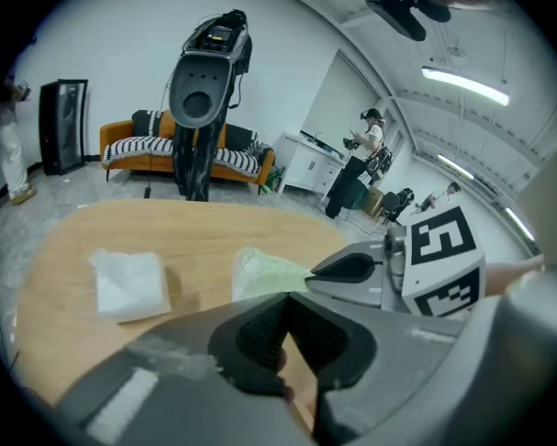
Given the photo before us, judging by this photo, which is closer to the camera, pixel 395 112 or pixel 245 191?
pixel 245 191

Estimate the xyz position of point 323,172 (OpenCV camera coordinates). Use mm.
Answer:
(674, -770, 1951)

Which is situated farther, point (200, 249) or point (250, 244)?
point (250, 244)

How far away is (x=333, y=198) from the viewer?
6.094 feet

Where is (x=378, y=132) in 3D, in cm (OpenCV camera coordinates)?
(116.0, -106.3, 122.1)

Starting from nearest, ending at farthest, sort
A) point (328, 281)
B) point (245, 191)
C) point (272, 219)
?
point (328, 281)
point (272, 219)
point (245, 191)

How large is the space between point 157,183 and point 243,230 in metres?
1.33

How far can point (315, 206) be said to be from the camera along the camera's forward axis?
2036 mm

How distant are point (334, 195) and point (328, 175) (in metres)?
0.41

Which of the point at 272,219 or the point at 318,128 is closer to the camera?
the point at 272,219

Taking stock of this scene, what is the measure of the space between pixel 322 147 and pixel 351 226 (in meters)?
1.54

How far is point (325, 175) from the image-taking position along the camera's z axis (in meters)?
2.00

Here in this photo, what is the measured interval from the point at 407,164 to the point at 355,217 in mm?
3477

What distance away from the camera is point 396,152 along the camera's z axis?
2970 millimetres

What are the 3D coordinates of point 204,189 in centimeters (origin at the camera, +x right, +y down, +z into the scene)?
(-49.8, -22.3, 85.4)

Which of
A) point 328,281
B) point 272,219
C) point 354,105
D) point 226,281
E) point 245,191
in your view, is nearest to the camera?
point 328,281

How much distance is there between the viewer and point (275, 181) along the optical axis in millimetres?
1886

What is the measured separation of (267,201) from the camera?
62.46 inches

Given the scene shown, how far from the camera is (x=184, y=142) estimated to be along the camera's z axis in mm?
860

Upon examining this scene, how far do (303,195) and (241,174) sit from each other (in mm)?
1182

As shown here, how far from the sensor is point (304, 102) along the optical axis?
1.57m

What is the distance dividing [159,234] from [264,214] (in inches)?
12.72

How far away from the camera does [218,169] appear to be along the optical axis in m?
1.20
